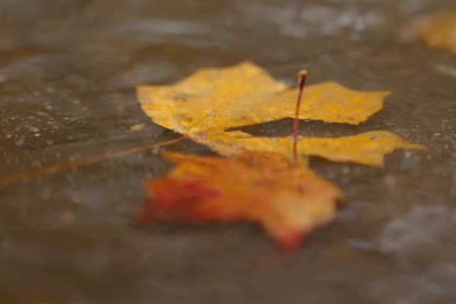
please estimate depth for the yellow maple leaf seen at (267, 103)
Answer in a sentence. It's roughly 43.1 cm from the lens.
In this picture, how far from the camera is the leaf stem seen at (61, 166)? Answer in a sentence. The depth is 39.8 cm.
